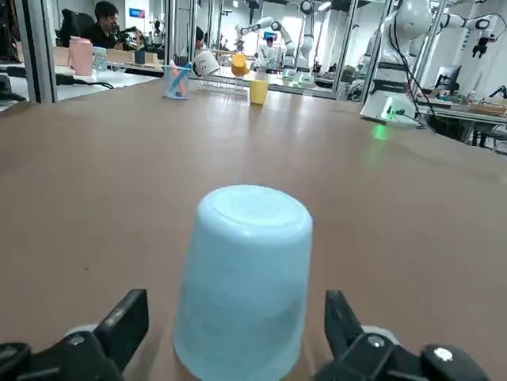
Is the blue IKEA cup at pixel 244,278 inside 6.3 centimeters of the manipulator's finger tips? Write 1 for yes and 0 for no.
1
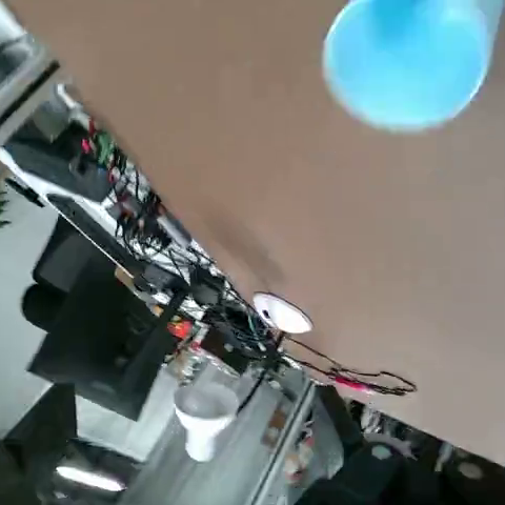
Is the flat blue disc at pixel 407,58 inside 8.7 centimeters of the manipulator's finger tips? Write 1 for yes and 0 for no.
0
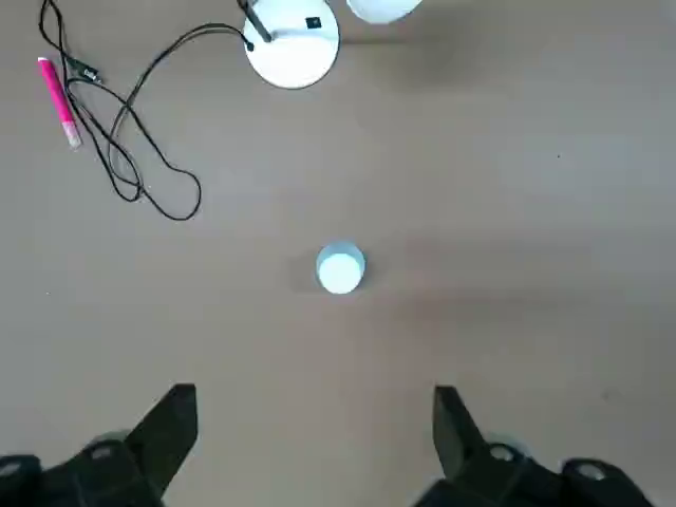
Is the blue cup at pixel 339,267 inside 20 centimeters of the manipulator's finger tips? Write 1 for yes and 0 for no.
0
